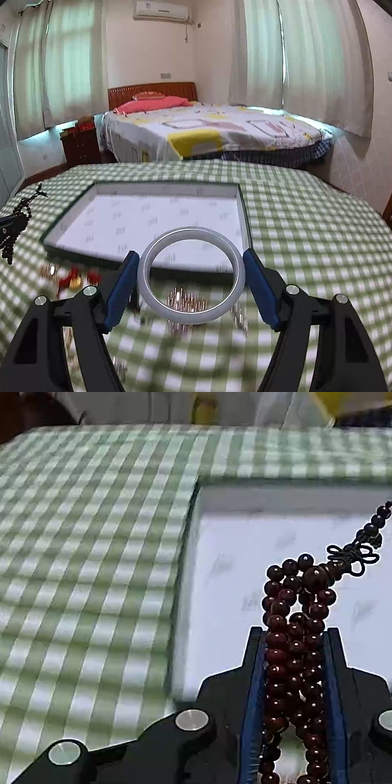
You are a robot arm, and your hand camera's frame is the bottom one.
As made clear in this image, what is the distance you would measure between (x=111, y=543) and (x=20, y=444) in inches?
13.64

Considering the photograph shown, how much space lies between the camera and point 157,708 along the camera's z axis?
0.232 meters

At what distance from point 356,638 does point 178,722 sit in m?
0.205

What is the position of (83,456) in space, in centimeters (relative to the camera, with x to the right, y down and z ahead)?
(-13.9, -14.9, 46.5)

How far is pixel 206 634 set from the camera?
0.267 m

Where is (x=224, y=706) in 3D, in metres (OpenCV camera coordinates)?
(0.005, 0.025, 0.085)

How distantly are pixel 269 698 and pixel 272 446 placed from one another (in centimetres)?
41.9

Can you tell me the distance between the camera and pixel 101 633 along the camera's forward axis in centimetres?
27.6

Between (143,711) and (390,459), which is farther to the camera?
(390,459)

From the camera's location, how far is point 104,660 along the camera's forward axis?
0.259 meters

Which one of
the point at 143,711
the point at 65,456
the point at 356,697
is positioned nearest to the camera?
the point at 356,697

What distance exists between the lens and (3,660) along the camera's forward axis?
26.1 cm

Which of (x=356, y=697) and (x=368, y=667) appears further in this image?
(x=368, y=667)

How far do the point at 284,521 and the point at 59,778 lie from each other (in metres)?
0.316

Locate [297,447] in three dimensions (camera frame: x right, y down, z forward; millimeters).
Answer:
(120, -170, 472)

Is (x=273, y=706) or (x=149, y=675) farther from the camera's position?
(x=149, y=675)

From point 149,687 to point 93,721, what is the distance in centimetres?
4.0

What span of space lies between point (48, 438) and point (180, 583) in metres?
0.429

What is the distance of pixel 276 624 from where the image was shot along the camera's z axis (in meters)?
0.116

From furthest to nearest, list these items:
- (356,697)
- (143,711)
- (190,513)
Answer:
1. (190,513)
2. (143,711)
3. (356,697)

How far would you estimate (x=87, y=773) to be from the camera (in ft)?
0.230

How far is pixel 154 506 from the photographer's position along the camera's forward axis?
383 mm

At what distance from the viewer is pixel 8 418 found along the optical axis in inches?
72.96
